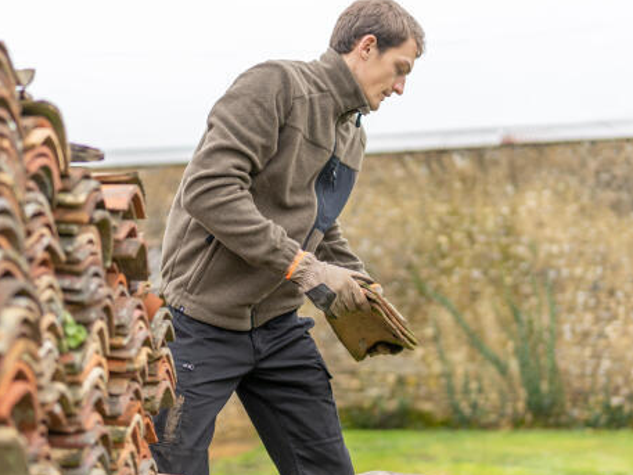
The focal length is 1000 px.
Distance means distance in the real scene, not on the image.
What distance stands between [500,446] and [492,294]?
259cm

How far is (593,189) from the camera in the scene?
1344cm

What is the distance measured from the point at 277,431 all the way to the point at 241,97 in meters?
1.20

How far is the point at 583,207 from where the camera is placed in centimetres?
1341

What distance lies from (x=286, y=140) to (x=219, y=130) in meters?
0.29

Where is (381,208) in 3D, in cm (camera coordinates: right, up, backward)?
(89, 40, -1392)

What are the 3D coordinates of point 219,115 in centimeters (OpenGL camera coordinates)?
(-32, 40, -330)

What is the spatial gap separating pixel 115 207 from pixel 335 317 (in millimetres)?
1213

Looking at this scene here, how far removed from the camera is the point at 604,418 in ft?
42.8

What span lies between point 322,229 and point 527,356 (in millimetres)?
9966

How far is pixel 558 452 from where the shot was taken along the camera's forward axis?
11028mm

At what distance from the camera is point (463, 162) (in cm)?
1380

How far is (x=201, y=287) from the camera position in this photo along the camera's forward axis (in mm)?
3480

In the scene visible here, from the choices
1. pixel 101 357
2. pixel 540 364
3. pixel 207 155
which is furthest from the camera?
pixel 540 364

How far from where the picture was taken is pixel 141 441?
104 inches

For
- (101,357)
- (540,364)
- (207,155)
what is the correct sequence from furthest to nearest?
(540,364) → (207,155) → (101,357)

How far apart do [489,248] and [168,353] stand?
36.4 feet

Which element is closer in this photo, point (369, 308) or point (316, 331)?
point (369, 308)

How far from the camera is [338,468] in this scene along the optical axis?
3544 millimetres

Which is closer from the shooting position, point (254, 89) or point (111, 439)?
point (111, 439)

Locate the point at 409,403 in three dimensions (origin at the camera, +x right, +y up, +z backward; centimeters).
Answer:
(124, -223, -1345)

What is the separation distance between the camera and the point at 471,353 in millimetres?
13394

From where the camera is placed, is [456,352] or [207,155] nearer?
[207,155]
